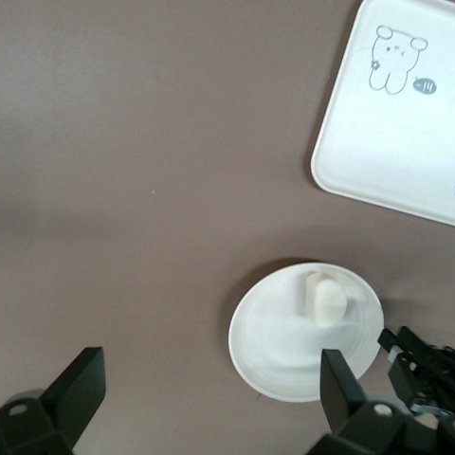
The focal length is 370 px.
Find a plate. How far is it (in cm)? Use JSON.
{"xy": [275, 343], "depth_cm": 48.7}
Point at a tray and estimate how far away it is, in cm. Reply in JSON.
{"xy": [427, 136], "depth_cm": 42.3}
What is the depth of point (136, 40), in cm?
37.9
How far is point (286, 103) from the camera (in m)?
0.406
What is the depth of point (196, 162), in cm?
41.8
